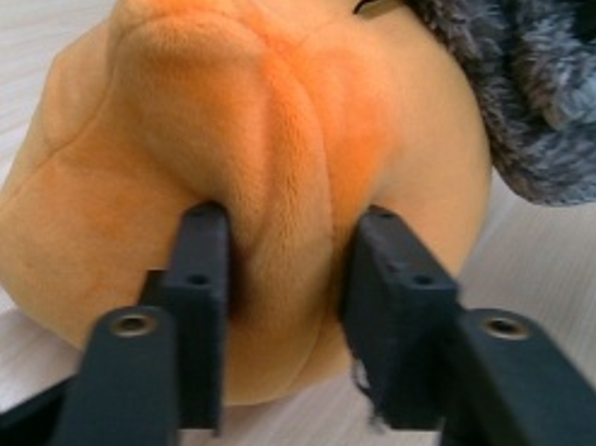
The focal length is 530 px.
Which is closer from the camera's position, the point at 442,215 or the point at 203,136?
the point at 203,136

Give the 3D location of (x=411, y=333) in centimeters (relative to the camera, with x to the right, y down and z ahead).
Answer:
(1.5, 1.5, 7.2)

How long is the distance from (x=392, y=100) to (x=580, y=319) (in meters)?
0.177

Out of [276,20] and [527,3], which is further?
[527,3]

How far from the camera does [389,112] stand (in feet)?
0.324

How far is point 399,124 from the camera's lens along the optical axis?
0.329 feet

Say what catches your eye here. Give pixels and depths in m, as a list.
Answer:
- orange plush toy (213, 85): 0.086 m

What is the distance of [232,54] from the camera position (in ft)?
0.282

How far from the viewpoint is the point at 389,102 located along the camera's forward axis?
9.9 cm

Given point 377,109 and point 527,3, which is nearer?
point 377,109

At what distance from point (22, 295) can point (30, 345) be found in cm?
4.2

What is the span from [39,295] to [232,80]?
6.9 centimetres

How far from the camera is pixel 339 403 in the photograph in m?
0.171

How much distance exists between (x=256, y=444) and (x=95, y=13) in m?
0.258

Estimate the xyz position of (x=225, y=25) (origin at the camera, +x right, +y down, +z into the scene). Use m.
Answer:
(-0.012, -0.033, 0.086)

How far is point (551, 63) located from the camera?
126 millimetres

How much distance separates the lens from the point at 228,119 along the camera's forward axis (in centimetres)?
8.7

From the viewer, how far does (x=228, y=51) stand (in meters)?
0.086
